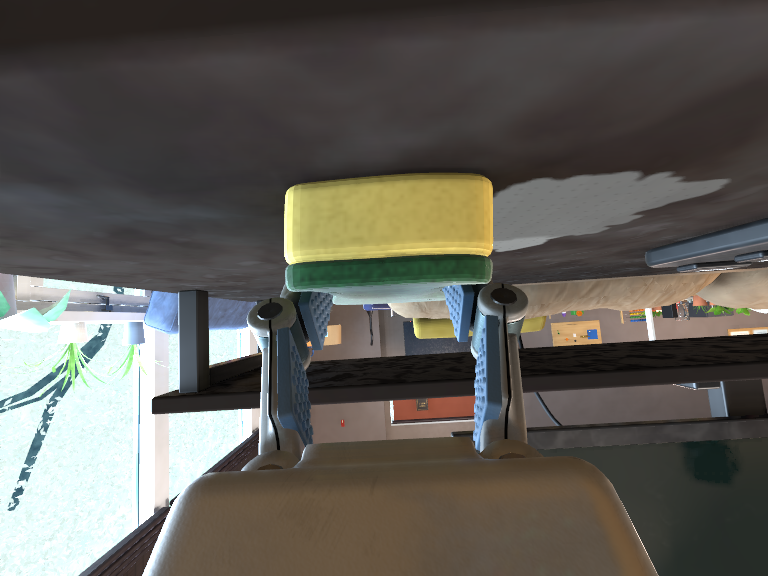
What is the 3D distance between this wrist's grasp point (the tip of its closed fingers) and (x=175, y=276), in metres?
0.185

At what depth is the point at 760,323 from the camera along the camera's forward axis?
4731 mm

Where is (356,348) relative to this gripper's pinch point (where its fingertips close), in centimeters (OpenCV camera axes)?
(-41.2, 91.0, 475.0)

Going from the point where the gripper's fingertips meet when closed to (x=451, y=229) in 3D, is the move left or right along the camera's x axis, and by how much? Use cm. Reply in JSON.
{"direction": "right", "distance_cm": 1.8}

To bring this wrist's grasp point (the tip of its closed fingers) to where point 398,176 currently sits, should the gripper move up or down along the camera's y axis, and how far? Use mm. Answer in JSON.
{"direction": "up", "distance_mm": 25}

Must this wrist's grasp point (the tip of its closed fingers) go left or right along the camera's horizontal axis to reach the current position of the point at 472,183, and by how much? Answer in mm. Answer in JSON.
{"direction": "right", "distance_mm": 24}

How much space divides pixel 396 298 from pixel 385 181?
0.060 m

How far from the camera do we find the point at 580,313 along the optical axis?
458.9cm

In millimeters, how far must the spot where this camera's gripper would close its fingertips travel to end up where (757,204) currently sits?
172

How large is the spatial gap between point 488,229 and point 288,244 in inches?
2.25

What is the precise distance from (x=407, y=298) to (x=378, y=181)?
0.221ft

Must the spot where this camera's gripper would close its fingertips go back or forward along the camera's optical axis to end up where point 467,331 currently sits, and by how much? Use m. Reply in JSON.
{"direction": "back", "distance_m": 0.021}

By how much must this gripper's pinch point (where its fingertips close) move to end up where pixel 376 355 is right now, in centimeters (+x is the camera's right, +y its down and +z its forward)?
(-11.2, 101.1, 473.0)

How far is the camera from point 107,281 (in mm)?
242

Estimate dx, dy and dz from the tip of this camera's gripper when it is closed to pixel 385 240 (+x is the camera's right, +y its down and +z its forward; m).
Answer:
(0.000, -0.006, -0.047)

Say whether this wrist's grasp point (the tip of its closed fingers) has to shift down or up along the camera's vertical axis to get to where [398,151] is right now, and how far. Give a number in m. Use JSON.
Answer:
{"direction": "up", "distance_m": 0.027}

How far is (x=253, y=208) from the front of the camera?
0.113 m

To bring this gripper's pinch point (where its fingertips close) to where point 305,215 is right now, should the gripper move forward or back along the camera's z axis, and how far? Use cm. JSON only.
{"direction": "back", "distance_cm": 4.3}

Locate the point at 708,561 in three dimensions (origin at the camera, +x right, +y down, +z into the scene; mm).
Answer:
(369, 311, 372)

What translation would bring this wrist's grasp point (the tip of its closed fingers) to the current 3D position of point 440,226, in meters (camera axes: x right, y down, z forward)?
(0.015, -0.010, -0.046)
